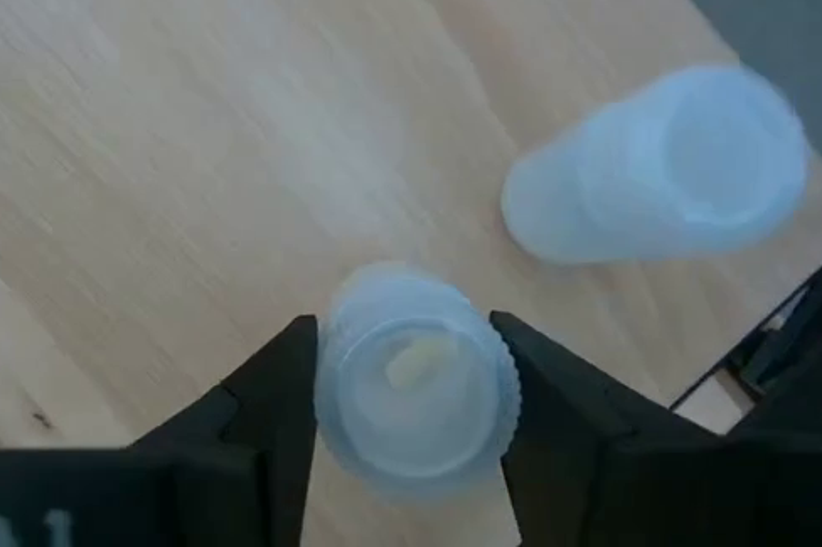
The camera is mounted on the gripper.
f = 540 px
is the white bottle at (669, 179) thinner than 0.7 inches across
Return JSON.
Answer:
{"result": false}
